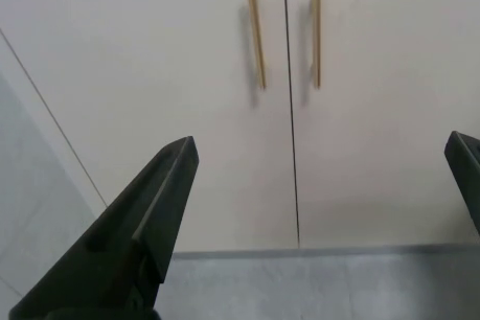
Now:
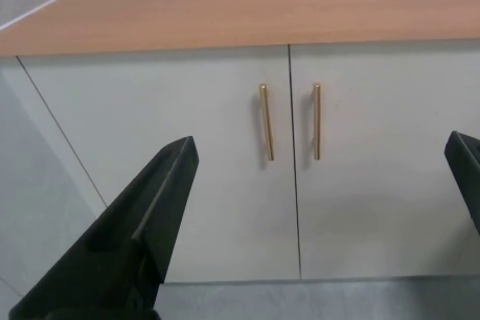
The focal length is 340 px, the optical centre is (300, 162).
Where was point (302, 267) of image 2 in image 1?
[301, 234]
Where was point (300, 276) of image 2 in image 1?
[299, 245]
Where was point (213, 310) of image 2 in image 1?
[202, 285]
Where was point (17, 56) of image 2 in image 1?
out of view
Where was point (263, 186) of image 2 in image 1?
[254, 128]
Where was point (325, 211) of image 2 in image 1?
[327, 162]
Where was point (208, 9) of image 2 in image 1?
out of view
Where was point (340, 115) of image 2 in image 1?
[344, 31]
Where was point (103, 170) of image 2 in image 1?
[68, 107]
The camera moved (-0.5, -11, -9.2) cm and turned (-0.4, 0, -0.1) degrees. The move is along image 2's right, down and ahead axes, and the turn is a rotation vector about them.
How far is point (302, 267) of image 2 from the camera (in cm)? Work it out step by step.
Match in image 1: (301, 234)
Lens distortion: small
Without the rotation = (301, 234) rotated by (0.4, 0, 0.1) degrees = (301, 232)
Shift in y = 232 − 267 = -35 px
Pixels from centre = 232 − 162 = 70 px
Depth = (focal length × move down − pixels from centre × move ahead) / shift = (340 × (-11) − 70 × (-9.2)) / (-35) = (-3740 − (-644)) / (-35) = -3096 / (-35) = 88.5 cm
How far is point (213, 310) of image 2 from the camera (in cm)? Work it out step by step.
Match in image 1: (202, 285)
Lens distortion: small
Without the rotation = (202, 285) rotated by (0.4, 0, 0.1) degrees = (202, 282)
Shift in y = 282 − 310 = -28 px
Pixels from centre = 282 − 162 = 120 px
Depth = (focal length × move down − pixels from centre × move ahead) / shift = (340 × (-11) − 120 × (-9.2)) / (-28) = (-3740 − (-1104)) / (-28) = -2636 / (-28) = 94.1 cm
